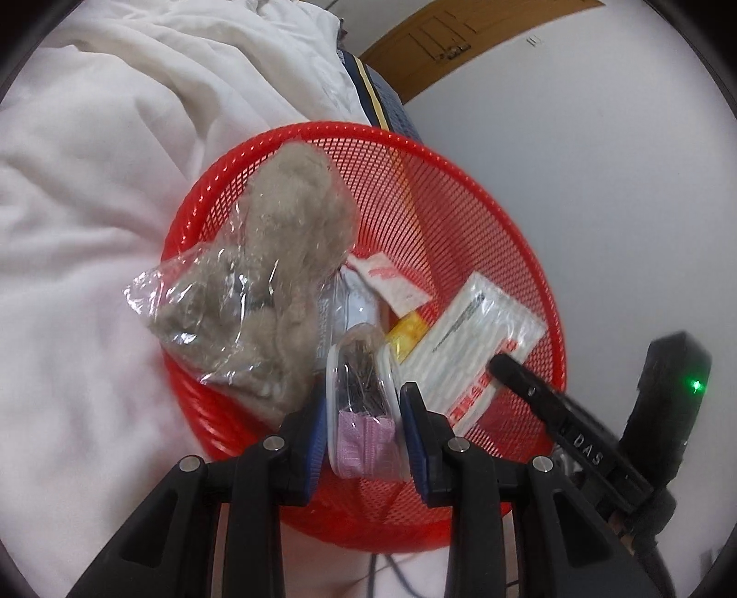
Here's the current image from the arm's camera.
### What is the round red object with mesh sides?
A mesh basket

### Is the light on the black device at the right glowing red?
No, the light is glowing green.

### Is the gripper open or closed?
Partly open, with an item between its jaws

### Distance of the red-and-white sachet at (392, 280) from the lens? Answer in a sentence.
The camera is 27.5 cm from the red-and-white sachet at (392, 280).

